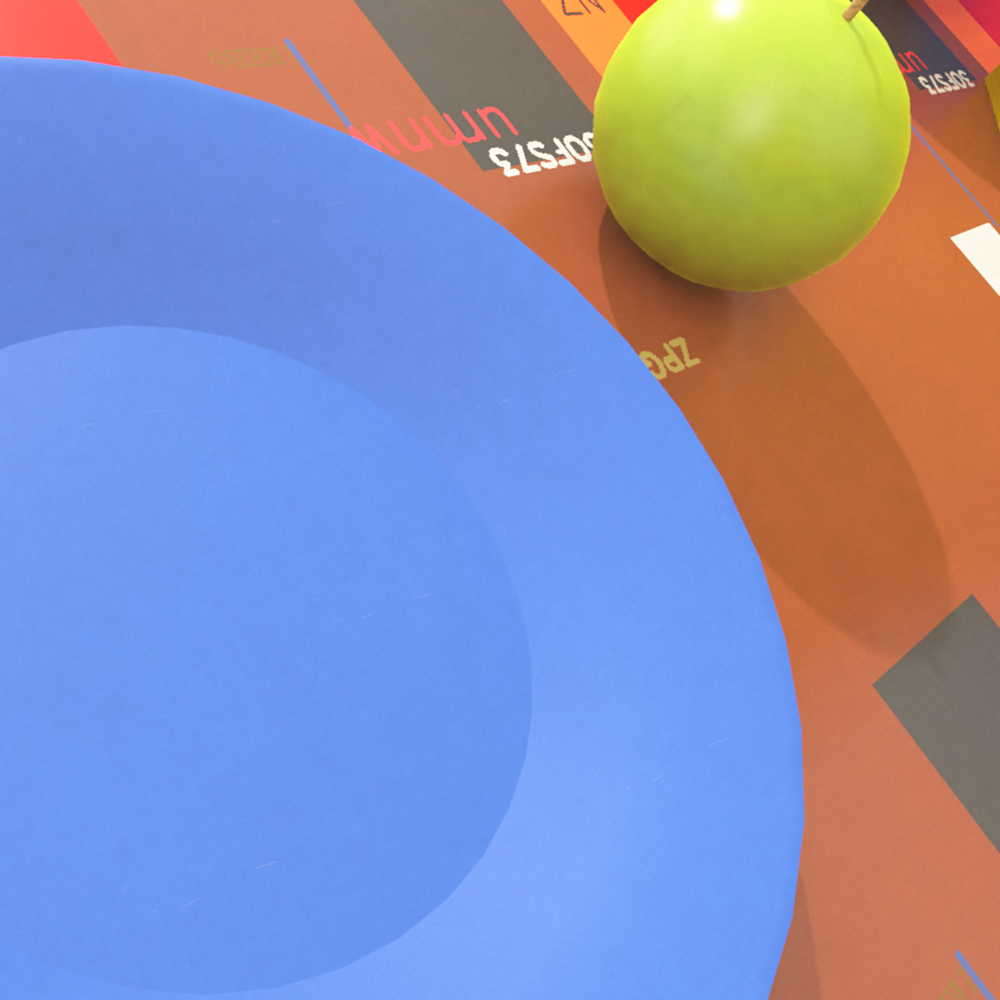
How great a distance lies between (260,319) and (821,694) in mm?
133

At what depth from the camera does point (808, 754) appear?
0.23 metres

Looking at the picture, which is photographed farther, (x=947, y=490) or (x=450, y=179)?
(x=947, y=490)

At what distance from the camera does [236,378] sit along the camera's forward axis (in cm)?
20.0

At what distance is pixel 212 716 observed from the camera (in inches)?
6.54

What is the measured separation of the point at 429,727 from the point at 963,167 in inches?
12.93

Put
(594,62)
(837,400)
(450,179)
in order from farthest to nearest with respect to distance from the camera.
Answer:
1. (594,62)
2. (837,400)
3. (450,179)

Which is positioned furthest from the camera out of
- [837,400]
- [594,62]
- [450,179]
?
[594,62]

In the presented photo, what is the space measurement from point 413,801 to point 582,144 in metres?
0.19

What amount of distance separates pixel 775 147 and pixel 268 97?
108 mm

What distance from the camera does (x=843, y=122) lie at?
9.45 inches

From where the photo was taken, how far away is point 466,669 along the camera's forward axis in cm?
19.2

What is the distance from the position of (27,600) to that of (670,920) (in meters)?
0.10

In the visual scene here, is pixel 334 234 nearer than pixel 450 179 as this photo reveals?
Yes

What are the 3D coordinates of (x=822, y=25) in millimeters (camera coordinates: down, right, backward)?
(-100, 68, -242)

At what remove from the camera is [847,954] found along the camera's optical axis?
20.4cm

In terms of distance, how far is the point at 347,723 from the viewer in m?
0.18

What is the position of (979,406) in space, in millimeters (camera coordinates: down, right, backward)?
(-27, 136, -328)

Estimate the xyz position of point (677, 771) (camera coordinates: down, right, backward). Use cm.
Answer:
(4.4, 2.9, -18.8)

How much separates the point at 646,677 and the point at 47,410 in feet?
0.35

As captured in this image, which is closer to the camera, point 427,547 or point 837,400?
point 427,547

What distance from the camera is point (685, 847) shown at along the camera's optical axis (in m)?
0.18

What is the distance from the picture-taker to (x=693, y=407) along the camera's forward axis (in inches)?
10.42
